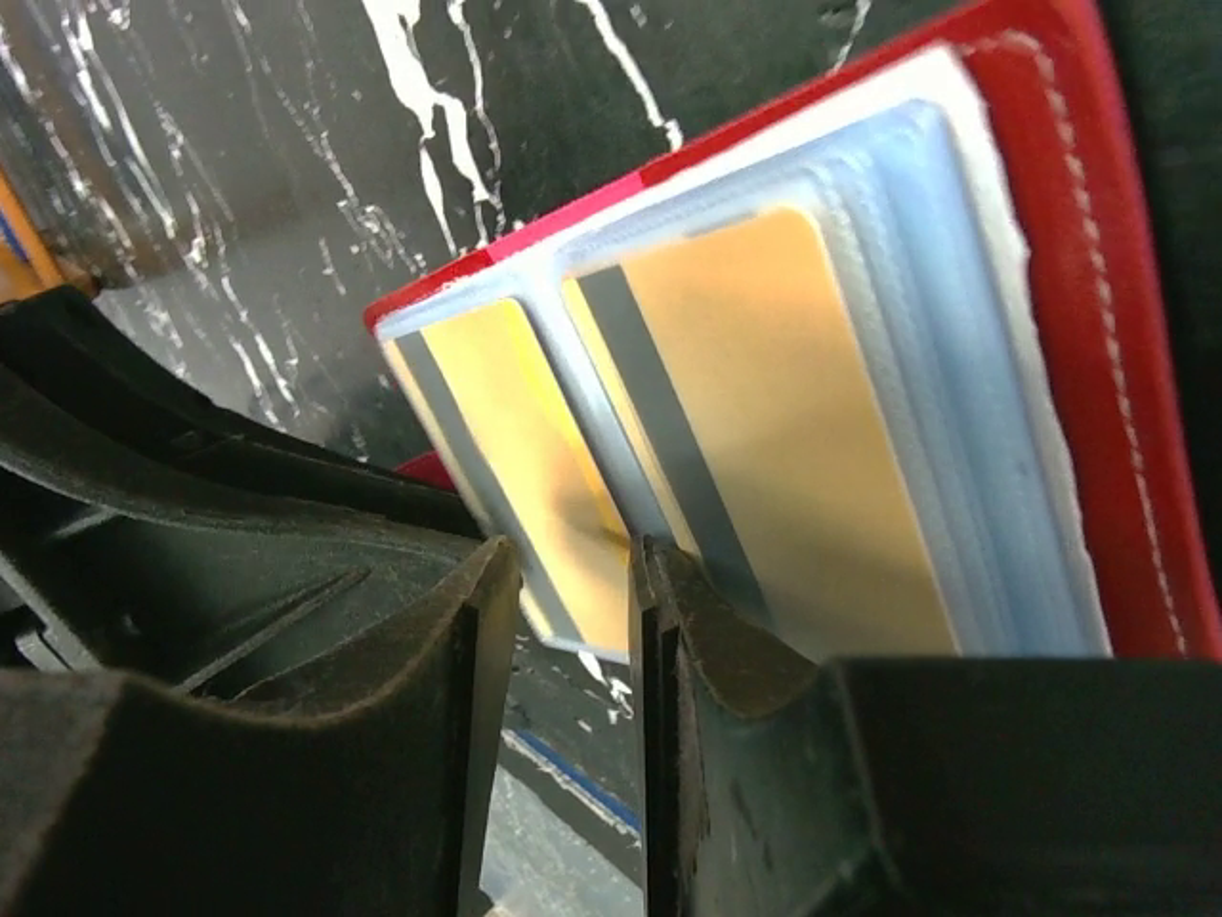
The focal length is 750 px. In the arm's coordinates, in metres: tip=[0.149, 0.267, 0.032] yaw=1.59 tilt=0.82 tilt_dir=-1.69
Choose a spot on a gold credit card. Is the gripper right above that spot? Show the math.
Gold credit card: pixel (478, 377)
Going straight down, the gripper lands at: (596, 532)
Offset right in the image ≈ -0.032 m
Offset up in the image ≈ 0.023 m
Image right, in the arm's axes = (cos(yaw), sin(yaw)) = (cos(1.59), sin(1.59)) = (-0.019, 1.000)
Image up, in the arm's axes = (-sin(yaw), cos(yaw)) = (-1.000, -0.019)
Move = offset right × image right + offset up × image up = -0.032 × (-0.019, 1.000) + 0.023 × (-1.000, -0.019) = (-0.022, -0.032) m
Target = tip + move = (0.149, 0.267) + (-0.022, -0.032) = (0.127, 0.235) m
Distance to move = √((-0.022)² + (-0.032)²) = 0.039 m
Lined up (within 0.02 m)? 0.039 ≥ 0.02, so no
